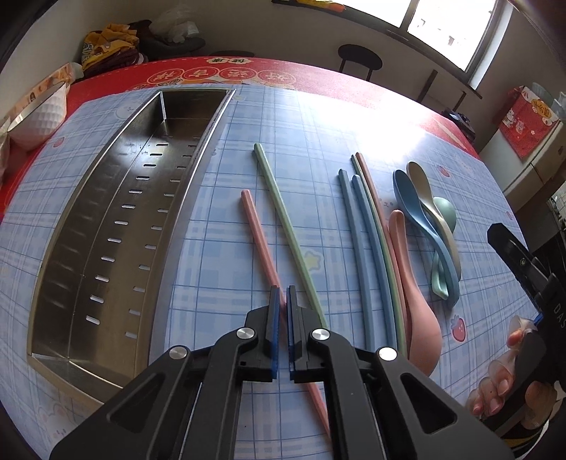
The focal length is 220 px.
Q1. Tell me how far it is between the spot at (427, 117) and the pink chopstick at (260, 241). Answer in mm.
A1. 556 mm

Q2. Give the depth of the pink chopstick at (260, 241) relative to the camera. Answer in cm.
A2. 14.9 cm

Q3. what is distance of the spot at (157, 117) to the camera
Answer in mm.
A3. 193 mm

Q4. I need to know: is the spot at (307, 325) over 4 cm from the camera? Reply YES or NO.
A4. YES

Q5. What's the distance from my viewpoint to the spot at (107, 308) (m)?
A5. 0.106 m

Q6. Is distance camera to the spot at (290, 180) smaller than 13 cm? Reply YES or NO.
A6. NO

